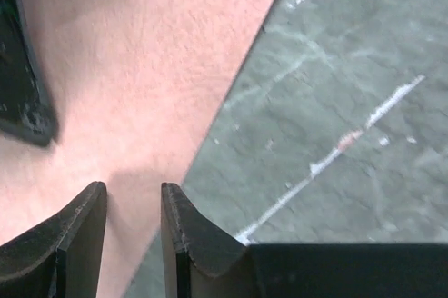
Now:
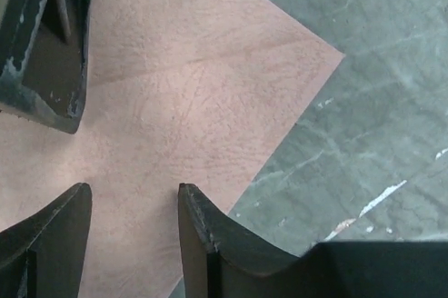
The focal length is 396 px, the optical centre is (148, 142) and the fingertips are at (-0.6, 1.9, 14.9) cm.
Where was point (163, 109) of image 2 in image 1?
[116, 41]
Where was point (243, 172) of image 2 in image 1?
[210, 93]
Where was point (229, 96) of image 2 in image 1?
[178, 15]
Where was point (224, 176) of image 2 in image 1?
[192, 101]
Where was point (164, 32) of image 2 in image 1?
out of view
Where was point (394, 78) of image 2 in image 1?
out of view
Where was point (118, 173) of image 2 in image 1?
[86, 114]
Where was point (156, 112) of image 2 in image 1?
[110, 46]
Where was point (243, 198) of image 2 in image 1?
[219, 122]
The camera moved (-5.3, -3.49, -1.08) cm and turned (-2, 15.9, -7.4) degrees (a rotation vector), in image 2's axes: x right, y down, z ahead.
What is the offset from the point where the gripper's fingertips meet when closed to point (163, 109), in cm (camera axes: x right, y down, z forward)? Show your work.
Same point in image 1: (116, 41)
Lens distortion: small
Without the rotation = (116, 41) rotated by (2, -15.9, 7.4) degrees = (15, 9)
Disparity in x = 15 - 163 = -148 px
Pixels from centre = 15 - 148 = -133 px
Depth = (focal length * move right - pixels from centre * move ahead) / disparity = (396 * (-5.3) - (-133) * (-1.08)) / (-148) = (-2098.8 - 143.64) / (-148) = -2242.44 / (-148) = 15.2 cm
Right of the camera = (x - centre x) * depth / focal length = (163 - 148) * 15.2 / 396 = 0.6 cm
Down from the camera = (y - centre y) * depth / focal length = (109 - 142) * 15.2 / 396 = -1.3 cm
From the fingertips = (right, down, depth) - fingertips = (0.6, -1.3, 15.2) - (-0.6, 1.9, 14.9) = (1.2, -3.2, 0.3) cm
Between the fingers? no
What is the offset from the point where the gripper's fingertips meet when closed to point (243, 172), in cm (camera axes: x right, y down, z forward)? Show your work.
Same point in image 1: (210, 93)
Lens distortion: small
Without the rotation = (210, 93) rotated by (2, -15.9, 7.4) degrees = (106, 81)
Disparity in x = 106 - 243 = -137 px
Pixels from centre = 106 - 148 = -42 px
Depth = (focal length * move right - pixels from centre * move ahead) / disparity = (396 * (-5.3) - (-42) * (-1.08)) / (-137) = (-2098.8 - 45.36) / (-137) = -2144.16 / (-137) = 15.7 cm
Right of the camera = (x - centre x) * depth / focal length = (243 - 148) * 15.7 / 396 = 3.8 cm
Down from the camera = (y - centre y) * depth / focal length = (172 - 142) * 15.7 / 396 = 1.2 cm
From the fingertips = (right, down, depth) - fingertips = (3.8, 1.2, 15.7) - (-0.6, 1.9, 14.9) = (4.4, -0.7, 0.8) cm
Between the fingers? maybe
